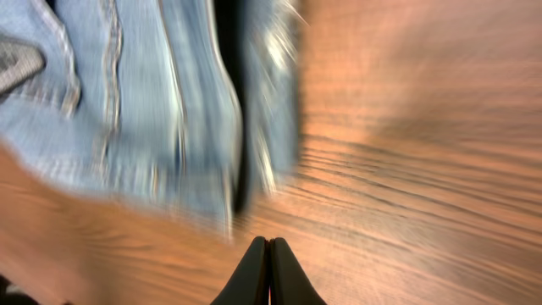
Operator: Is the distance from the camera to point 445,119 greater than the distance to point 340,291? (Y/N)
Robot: N
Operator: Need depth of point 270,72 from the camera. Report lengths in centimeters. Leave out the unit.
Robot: 19.0
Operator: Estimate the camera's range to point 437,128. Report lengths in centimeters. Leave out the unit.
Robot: 15.2
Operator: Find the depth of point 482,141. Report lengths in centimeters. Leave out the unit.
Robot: 14.4
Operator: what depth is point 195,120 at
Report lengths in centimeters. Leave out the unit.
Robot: 23.2
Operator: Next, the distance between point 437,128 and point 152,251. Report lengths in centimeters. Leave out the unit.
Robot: 30.5
